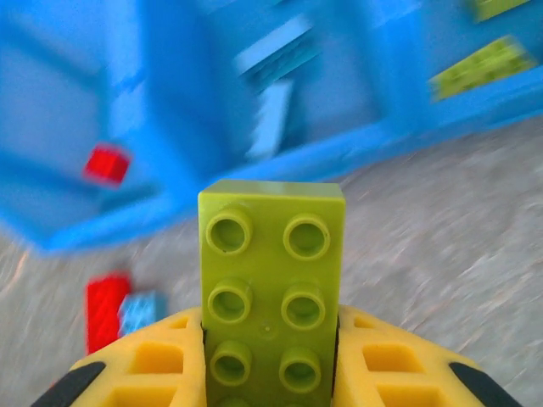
Answer true or false: the flipped lime brick at <504, 58> is to the right of the red lego at <108, 163>. -> true
If the robot must leave behind whichever item appears nearer the bottom of the photo, which of the red lego at <108, 163> or the flipped lime brick at <504, 58> does it take? -> the flipped lime brick
Would choosing the stud-up lime green brick at <272, 235> be an error if the request was for whichever of the stud-up lime green brick at <272, 235> and the red lego at <108, 163> is further right in the image? -> no
If pixels are streamed from the bottom row upward, does the red lego at <108, 163> arrive after the stud-up lime green brick at <272, 235>? -> yes
If the gripper drifted off the stud-up lime green brick at <272, 235> and ended up over the flipped lime brick at <504, 58>, which way did it drift, left or right? -> right
If a depth map placed the stud-up lime green brick at <272, 235> at the distance where the flipped lime brick at <504, 58> really is, would the mapped distance for the stud-up lime green brick at <272, 235> be too low or too high? -> too high
